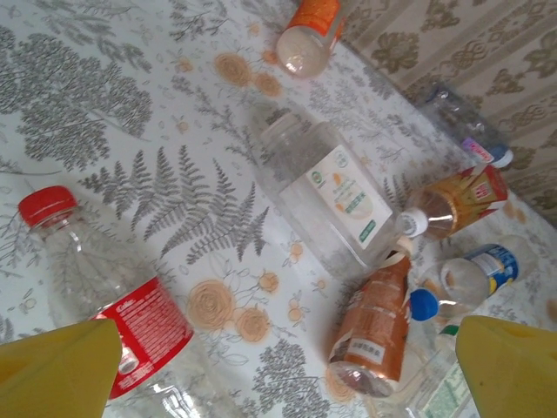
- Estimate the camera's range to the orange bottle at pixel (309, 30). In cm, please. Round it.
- 34 centimeters.
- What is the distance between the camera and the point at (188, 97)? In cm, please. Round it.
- 32 centimeters.
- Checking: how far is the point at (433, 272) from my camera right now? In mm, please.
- 414 millimeters.
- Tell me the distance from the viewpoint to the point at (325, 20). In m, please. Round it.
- 0.36 meters.
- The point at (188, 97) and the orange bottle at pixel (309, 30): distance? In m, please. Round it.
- 0.14 meters.
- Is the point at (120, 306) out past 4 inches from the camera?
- Yes.
